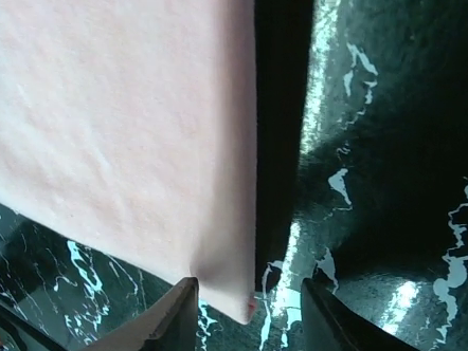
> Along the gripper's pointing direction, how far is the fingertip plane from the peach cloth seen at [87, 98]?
1.2 inches
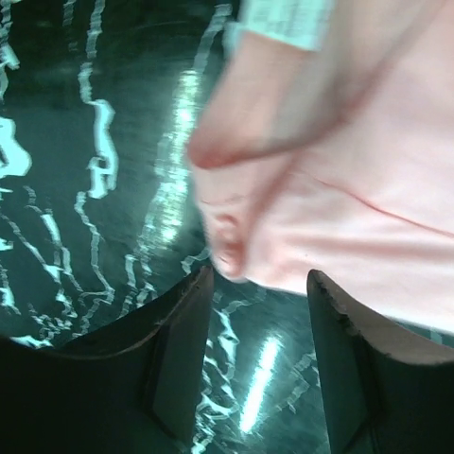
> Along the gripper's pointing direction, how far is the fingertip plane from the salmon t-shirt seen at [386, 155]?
2.3 inches
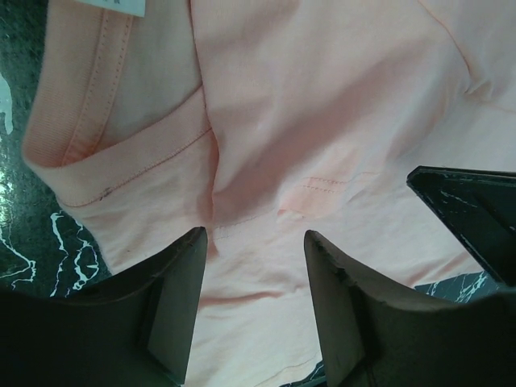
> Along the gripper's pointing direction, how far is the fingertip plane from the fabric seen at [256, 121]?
2.4 inches
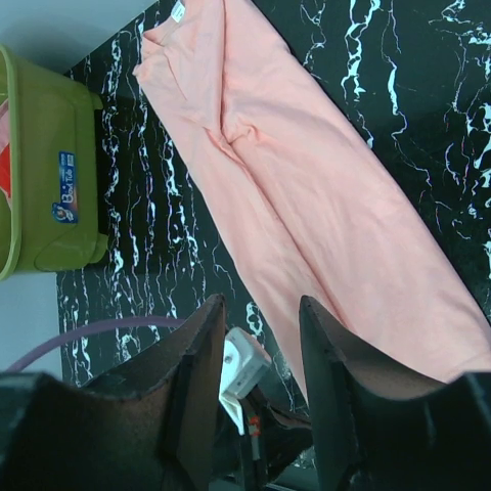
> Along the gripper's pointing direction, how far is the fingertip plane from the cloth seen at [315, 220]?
9.6 inches
